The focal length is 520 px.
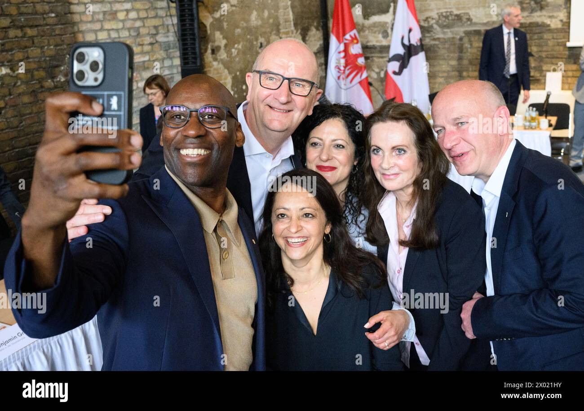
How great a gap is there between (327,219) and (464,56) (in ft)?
27.0

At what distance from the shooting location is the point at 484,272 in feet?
7.24

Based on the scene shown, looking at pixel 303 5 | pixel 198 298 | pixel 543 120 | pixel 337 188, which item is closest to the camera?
pixel 198 298

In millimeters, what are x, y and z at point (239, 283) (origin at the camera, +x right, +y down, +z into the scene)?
(-173, 256, 1686)

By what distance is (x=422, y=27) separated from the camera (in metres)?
9.56

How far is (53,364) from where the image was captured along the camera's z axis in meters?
2.41

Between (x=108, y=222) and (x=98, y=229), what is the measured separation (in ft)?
0.11

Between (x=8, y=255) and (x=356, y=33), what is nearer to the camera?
(x=8, y=255)

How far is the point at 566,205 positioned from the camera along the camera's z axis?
1.79 meters

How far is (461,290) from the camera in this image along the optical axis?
7.19 ft

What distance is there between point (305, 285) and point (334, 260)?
0.56 feet

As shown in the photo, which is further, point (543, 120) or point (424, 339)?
point (543, 120)

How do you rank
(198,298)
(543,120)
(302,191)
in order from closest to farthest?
1. (198,298)
2. (302,191)
3. (543,120)

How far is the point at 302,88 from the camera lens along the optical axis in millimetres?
2564

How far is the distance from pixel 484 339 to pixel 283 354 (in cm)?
81

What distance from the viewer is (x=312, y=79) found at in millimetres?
2629

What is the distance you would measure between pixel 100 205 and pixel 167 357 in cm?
47

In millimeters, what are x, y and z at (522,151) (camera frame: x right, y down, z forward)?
(916, -214, 2049)

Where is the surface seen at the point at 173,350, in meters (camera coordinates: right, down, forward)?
(-0.33, 0.40, 1.43)

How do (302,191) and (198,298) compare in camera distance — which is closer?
(198,298)

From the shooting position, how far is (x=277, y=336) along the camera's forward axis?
6.93 ft

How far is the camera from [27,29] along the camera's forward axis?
14.6 ft

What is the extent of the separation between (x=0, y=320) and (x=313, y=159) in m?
1.65
